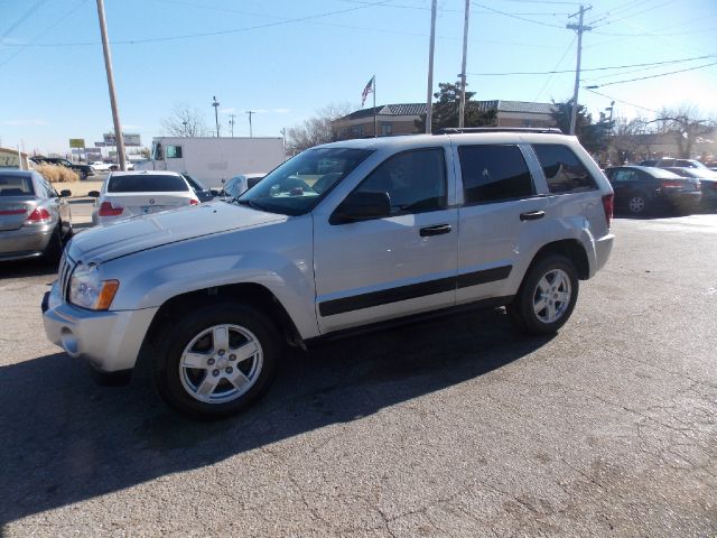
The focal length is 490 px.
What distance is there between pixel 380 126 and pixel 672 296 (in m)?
64.3

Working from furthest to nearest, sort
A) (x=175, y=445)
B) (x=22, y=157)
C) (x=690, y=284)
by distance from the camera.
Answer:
(x=22, y=157) → (x=690, y=284) → (x=175, y=445)

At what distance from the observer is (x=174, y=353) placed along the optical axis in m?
3.06

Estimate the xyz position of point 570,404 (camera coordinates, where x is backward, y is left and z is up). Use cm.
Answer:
(-348, -150, -95)

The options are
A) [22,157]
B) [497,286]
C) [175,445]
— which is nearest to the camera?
[175,445]

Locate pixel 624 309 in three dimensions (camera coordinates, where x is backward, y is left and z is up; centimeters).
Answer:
(-561, -303, -47)

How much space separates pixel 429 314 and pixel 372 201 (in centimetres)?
113

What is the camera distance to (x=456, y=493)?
2551mm

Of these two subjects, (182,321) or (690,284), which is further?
(690,284)

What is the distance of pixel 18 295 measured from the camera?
6238 millimetres

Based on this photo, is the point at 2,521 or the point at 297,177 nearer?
the point at 2,521

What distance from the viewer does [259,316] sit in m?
3.27

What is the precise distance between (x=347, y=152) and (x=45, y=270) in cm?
615

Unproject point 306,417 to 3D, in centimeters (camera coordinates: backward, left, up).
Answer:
(-332, 35, -100)

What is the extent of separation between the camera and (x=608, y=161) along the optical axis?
57750 mm

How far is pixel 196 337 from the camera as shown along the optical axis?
3.12m

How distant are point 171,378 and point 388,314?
62.6 inches

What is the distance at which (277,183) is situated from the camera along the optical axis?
4.29 meters

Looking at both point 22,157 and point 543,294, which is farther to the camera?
point 22,157

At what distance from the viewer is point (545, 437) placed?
306 centimetres

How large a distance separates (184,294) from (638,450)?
2.92m

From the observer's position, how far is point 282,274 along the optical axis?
10.7 feet

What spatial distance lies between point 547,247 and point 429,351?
1478mm
